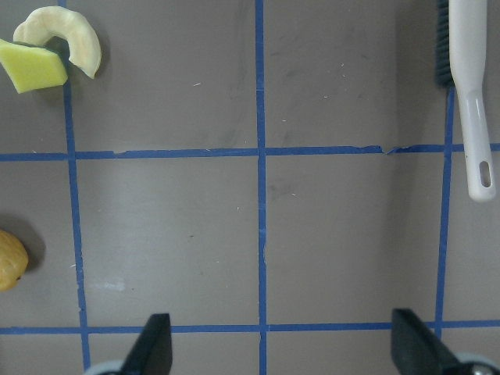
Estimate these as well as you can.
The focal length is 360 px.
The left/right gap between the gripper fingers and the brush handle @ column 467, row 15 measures 21.6 cm to the right.
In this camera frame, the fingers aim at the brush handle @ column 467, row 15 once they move up.
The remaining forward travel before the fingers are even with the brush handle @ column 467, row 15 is 25.0 cm.
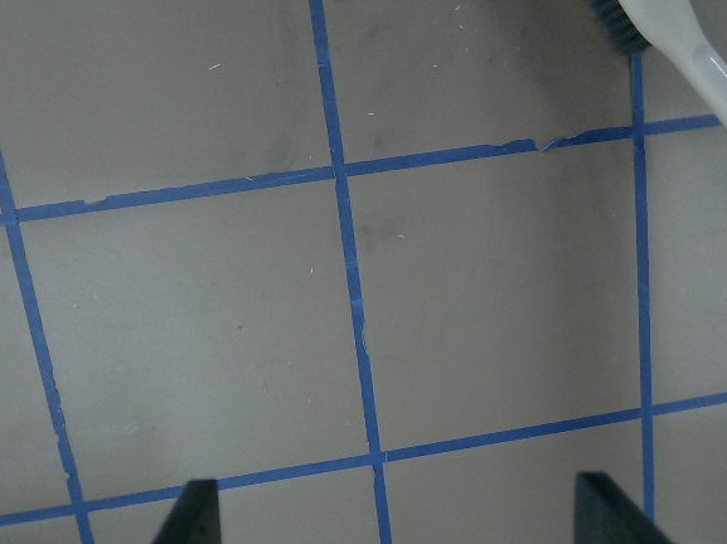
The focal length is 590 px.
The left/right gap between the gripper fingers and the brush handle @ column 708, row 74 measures 22.7 cm to the right.
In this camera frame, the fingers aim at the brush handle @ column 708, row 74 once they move up.
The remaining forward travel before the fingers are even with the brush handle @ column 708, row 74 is 25.2 cm.
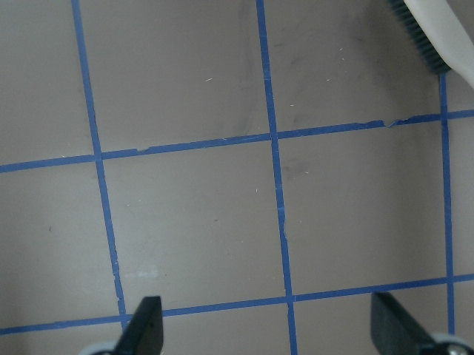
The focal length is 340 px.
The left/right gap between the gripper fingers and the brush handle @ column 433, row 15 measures 21.8 cm to the right.
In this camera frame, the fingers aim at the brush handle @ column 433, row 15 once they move up.
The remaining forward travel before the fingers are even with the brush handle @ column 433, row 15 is 27.4 cm.
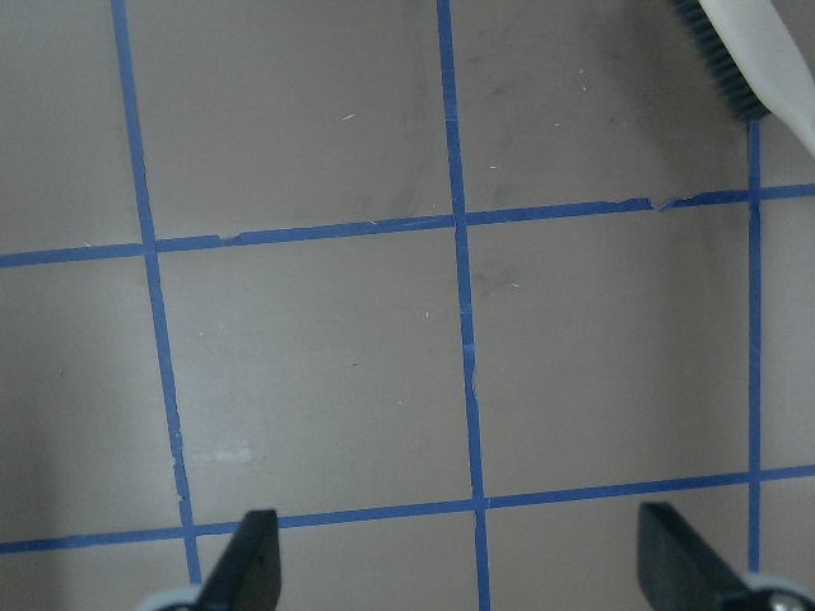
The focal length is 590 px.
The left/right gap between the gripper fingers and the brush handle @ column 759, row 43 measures 22.6 cm to the right.
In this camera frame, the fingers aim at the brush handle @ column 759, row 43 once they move up.
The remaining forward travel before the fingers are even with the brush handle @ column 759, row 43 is 27.0 cm.
